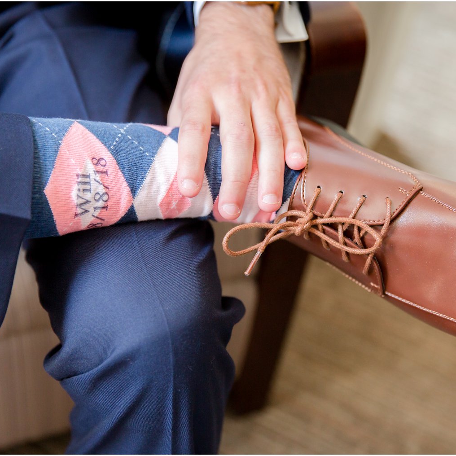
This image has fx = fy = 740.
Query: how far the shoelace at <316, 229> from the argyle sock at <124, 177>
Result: 5.5 inches
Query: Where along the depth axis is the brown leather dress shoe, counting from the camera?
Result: 19.4 inches
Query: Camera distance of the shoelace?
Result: 20.5 inches
